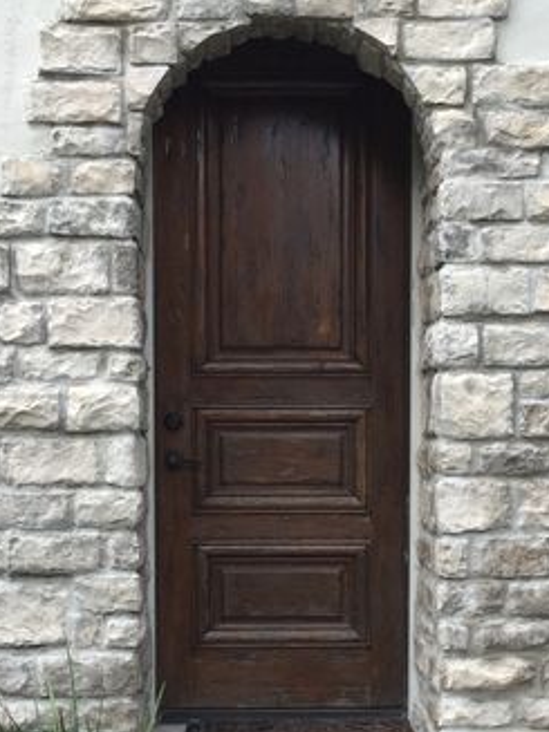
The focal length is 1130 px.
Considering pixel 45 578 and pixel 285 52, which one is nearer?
pixel 45 578

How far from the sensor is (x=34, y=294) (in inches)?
139

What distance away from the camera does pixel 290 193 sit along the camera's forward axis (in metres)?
4.09

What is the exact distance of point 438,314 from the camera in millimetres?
3596

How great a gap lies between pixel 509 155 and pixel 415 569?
4.71ft

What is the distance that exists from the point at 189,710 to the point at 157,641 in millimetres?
276

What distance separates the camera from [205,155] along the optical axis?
408 centimetres

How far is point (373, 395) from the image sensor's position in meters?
4.07

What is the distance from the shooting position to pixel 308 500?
4.03m

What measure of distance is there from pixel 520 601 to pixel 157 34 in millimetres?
2081

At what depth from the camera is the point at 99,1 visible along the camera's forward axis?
3.57m

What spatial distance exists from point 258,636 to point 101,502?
35.6 inches

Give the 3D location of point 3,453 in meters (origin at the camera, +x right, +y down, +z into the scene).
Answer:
(-0.84, 0.27, 3.48)

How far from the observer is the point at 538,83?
3599 millimetres

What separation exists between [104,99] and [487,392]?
1488 mm

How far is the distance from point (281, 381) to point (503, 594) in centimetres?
111

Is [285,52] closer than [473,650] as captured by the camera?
No

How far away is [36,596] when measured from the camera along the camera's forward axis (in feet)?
11.3

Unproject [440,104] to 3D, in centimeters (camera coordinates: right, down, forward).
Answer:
(51, -81, 359)

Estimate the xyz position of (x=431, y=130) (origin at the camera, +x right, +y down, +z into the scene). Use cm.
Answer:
(49, -73, 361)
